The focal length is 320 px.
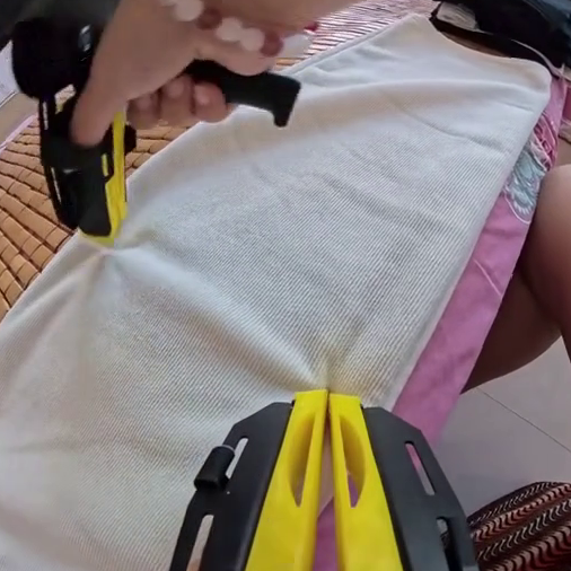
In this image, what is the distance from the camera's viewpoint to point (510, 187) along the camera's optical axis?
0.849ft

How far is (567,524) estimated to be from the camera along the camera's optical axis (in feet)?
0.697

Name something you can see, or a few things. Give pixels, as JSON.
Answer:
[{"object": "white long pants", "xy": [239, 269]}, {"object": "black garment", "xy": [511, 10]}]

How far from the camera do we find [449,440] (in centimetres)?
56.3

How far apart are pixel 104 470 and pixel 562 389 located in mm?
951

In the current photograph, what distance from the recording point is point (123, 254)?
233mm

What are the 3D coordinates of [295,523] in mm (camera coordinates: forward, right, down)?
(60, 1, 55)

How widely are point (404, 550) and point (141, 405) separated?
161 mm

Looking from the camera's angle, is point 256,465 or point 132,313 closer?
point 256,465

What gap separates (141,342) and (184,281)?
46 millimetres

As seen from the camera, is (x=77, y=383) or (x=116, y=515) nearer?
(x=116, y=515)

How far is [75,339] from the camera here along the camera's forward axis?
0.210 m

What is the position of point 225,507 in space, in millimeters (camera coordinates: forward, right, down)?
(65, -17, 53)

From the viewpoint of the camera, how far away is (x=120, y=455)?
0.503 ft

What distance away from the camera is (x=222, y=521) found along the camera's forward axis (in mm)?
61

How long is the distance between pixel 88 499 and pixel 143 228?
191mm

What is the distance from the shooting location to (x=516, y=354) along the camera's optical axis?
340mm

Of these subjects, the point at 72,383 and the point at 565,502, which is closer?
the point at 72,383
